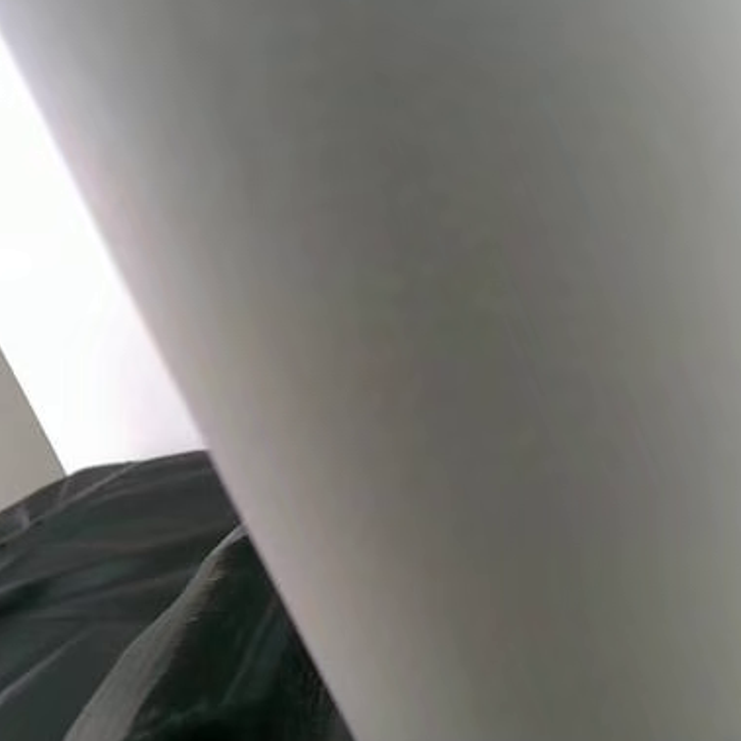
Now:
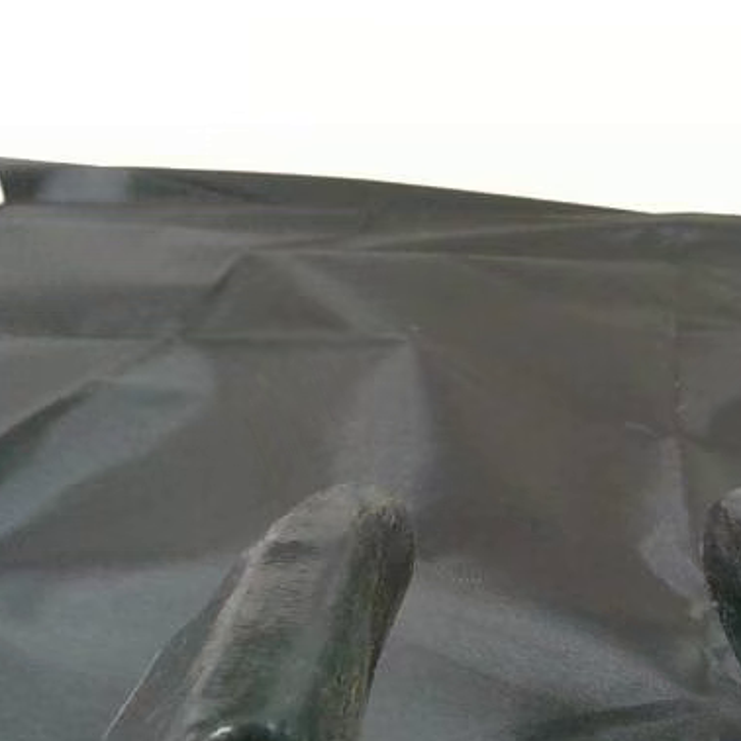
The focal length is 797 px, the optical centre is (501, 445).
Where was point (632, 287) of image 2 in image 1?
hidden
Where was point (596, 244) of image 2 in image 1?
hidden
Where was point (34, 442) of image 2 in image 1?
hidden
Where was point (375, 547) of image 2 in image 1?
on the gripper
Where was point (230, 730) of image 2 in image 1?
on the gripper
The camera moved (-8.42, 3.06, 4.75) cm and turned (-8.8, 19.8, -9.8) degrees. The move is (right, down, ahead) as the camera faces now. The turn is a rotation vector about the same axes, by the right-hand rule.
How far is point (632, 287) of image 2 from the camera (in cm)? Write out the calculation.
In image 1: hidden, so can't triangulate
Estimated depth ~ 40.1 cm
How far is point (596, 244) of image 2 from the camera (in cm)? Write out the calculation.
In image 1: hidden, so can't triangulate
Estimated depth ~ 46.2 cm
